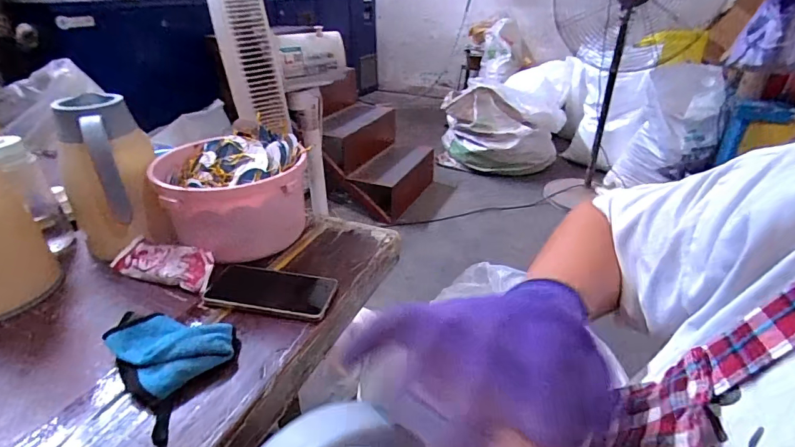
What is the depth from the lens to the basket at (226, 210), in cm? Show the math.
Edge pixels: (146, 175), (305, 175)
Actual size across the line of sight ≈ 25.2 cm
Size in the image = 305 − 146 = 159 px
Focal length ≈ 420 px
Depth = focal length × actual size ÷ size in the image = 420 × 25.2 ÷ 159 = 66.6 cm
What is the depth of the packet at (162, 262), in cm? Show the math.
Edge pixels: (117, 254), (210, 277)
Actual size across the line of sight ≈ 13.7 cm
Size in the image = √((210 − 117)² + (277 − 254)²) = 96 px
Depth = focal length × actual size ÷ size in the image = 420 × 13.7 ÷ 96 = 59.9 cm
